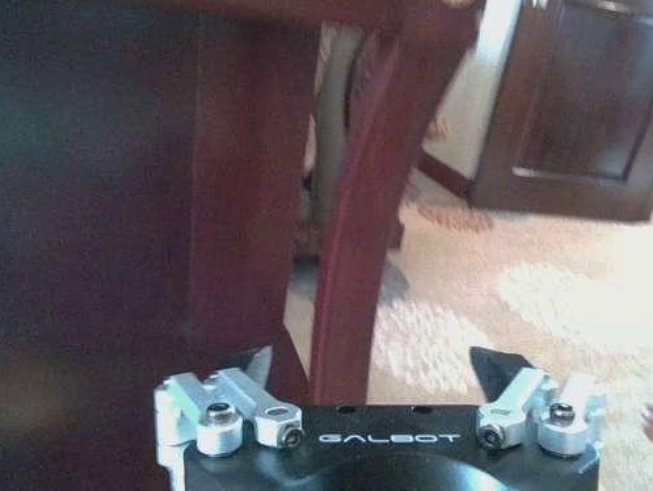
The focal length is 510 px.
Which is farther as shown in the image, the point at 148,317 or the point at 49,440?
the point at 148,317

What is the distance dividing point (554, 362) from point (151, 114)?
1003 mm

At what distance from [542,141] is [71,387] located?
1.817m

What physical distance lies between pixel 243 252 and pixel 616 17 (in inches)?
66.81

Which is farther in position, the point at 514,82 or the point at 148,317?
the point at 514,82

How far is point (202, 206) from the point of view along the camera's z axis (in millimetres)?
832

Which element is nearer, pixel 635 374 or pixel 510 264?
pixel 635 374

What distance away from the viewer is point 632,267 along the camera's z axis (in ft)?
5.755

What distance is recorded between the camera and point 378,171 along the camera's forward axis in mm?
490

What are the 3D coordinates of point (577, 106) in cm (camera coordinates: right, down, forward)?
(96.4, -53.2, 191.7)

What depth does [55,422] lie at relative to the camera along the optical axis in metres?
0.742

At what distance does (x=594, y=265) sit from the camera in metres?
1.719

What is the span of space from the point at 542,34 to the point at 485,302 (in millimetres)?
1041

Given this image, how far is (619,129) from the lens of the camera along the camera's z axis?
1984 mm

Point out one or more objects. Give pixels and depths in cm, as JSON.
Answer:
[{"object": "table leg", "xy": [359, 226], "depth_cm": 52.8}]

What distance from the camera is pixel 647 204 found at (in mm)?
2170

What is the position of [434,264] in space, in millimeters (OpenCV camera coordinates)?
(332, 57, 1560)

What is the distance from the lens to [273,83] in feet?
2.564
